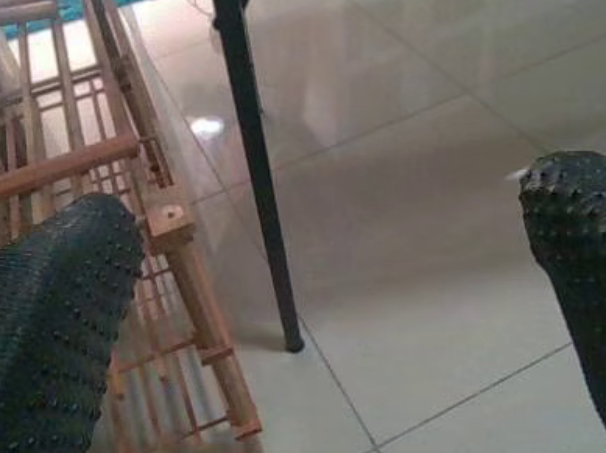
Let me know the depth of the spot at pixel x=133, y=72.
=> ~67.3 cm
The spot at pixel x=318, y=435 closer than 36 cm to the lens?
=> no
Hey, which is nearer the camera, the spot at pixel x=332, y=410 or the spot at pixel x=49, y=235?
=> the spot at pixel x=49, y=235
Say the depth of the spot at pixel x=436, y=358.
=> ~90.6 cm
